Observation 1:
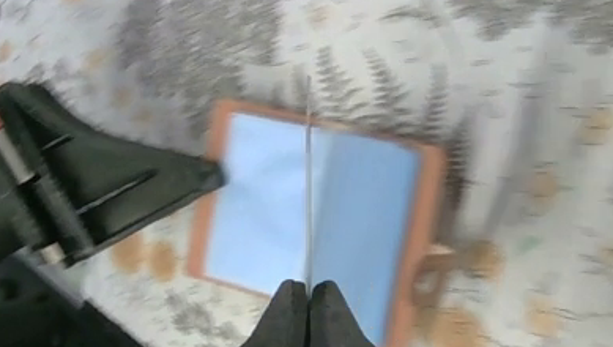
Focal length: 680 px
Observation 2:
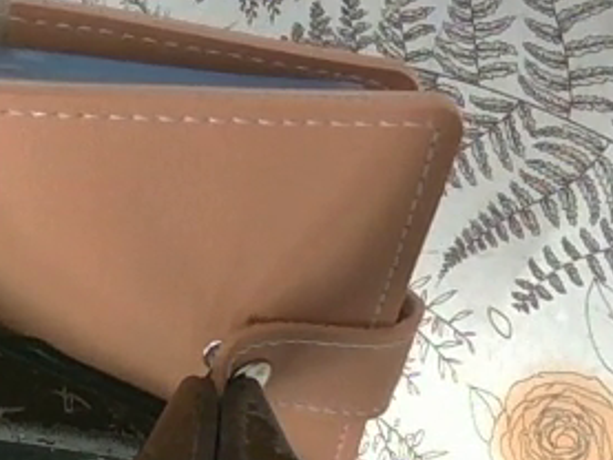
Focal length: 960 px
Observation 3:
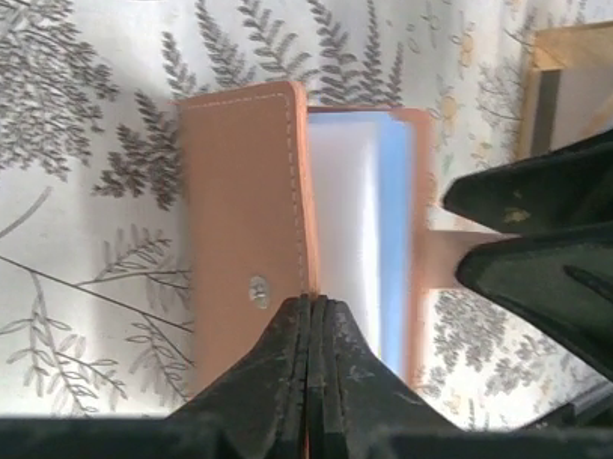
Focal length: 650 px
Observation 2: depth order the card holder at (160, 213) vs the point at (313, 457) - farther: the point at (313, 457)
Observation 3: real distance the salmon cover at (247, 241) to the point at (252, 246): 0.003 m
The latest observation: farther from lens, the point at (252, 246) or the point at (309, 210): the point at (252, 246)
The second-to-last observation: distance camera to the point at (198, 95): 0.116 m
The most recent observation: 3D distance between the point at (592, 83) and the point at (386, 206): 0.211 m
